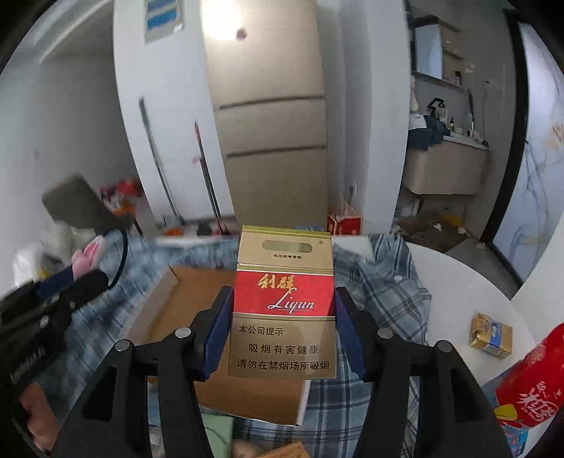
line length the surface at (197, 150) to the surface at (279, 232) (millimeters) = 1584
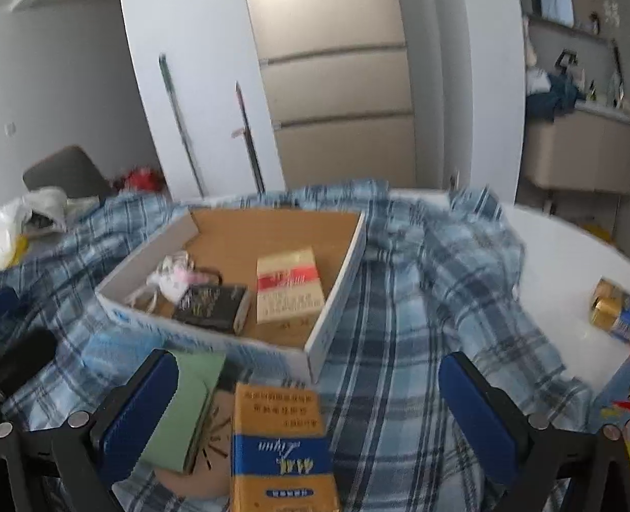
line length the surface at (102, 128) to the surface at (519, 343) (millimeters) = 3526
